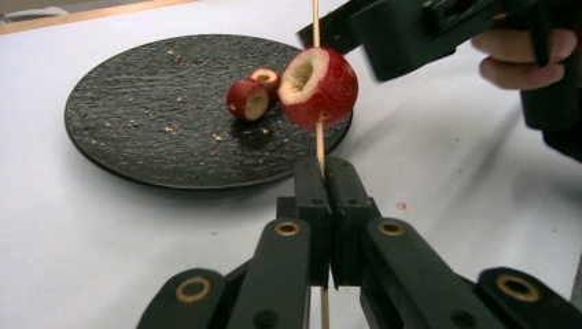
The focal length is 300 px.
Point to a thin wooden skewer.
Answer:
[319, 144]

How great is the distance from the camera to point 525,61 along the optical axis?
6.33 inches

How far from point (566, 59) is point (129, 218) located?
0.260 m

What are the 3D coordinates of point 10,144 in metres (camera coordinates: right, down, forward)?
(-0.192, -0.014, 0.202)

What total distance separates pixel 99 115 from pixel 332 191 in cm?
18.8

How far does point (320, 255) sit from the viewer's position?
0.080m

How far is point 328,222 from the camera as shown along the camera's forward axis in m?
0.081

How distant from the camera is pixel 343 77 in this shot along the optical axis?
11.7cm

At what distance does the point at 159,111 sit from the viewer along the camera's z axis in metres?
0.225

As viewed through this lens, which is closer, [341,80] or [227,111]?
[341,80]

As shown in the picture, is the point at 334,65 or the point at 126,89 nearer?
the point at 334,65

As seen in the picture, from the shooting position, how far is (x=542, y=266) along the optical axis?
17.0cm

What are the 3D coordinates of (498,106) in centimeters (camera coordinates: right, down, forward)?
(20.8, -5.9, 29.6)

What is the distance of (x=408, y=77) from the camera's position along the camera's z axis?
1.068 ft

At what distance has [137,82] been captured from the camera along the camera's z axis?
9.49 inches

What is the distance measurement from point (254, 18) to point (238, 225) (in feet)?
1.085

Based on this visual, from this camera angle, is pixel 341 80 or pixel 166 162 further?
pixel 166 162

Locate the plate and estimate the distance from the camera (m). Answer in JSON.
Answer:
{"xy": [137, 124], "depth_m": 0.209}

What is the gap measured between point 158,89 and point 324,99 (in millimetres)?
179
